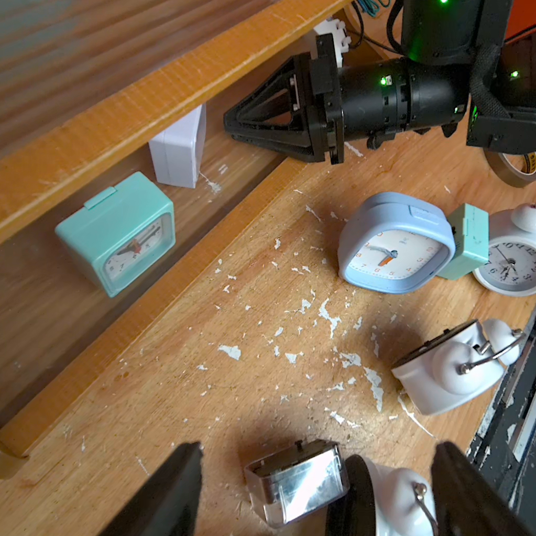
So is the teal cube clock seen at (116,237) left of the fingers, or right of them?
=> left
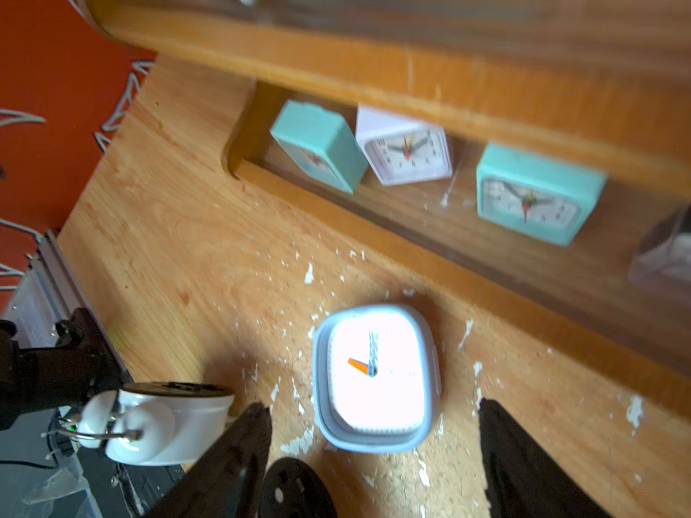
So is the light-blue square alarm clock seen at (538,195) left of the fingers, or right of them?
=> right
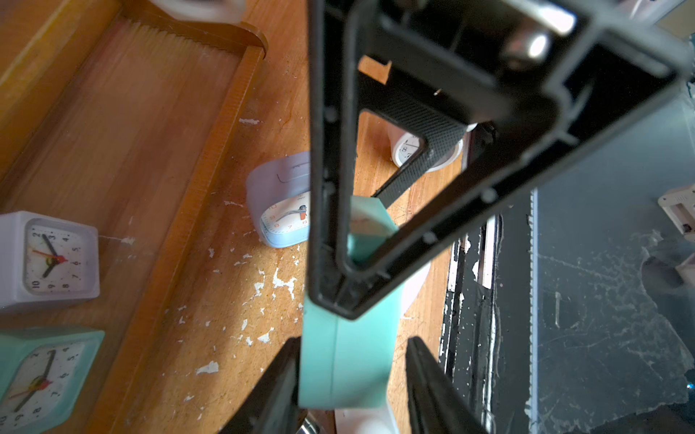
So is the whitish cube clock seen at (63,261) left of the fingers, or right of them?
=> left
